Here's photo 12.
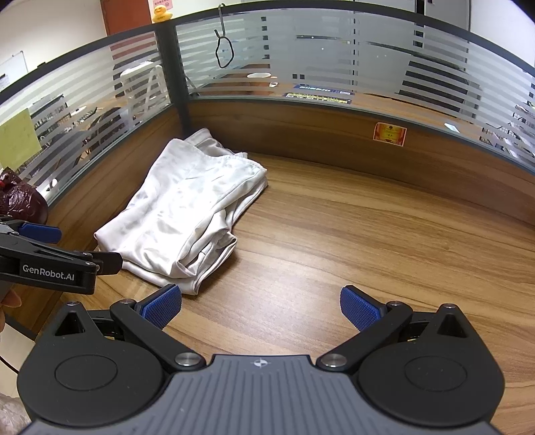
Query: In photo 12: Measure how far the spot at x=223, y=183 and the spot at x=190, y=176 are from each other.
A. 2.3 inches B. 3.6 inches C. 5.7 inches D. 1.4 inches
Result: B.
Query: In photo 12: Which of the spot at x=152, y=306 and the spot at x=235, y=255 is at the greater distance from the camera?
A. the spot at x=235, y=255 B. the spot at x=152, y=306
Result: A.
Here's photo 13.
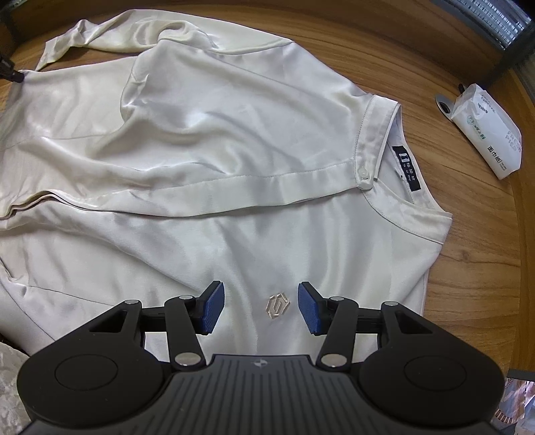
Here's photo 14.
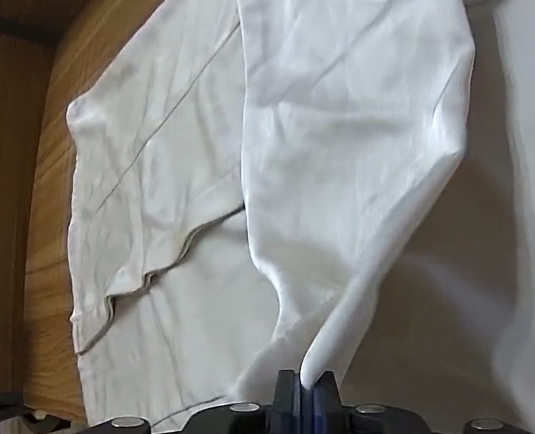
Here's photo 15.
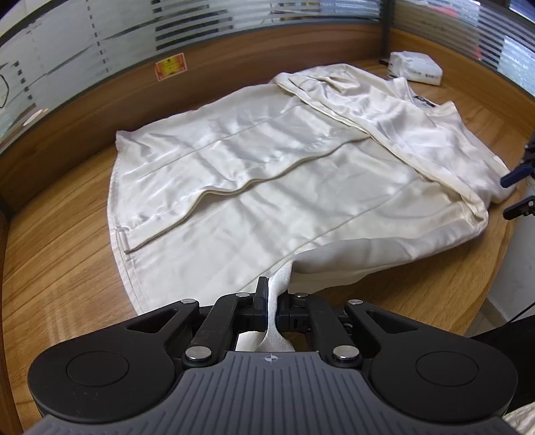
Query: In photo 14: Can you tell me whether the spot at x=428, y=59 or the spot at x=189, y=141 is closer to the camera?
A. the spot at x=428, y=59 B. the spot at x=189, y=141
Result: A.
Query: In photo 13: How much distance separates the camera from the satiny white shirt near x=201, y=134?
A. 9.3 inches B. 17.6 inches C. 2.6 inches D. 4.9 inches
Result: A.
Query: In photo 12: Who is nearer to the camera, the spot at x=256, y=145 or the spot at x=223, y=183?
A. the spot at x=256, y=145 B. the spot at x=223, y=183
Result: B.
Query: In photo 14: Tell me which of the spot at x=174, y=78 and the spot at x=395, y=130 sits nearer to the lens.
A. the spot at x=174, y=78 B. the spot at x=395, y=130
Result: B.
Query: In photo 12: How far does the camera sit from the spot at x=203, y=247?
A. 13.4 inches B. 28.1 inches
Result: A.
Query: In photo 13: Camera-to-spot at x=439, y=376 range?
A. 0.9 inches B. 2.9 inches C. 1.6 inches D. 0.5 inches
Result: C.
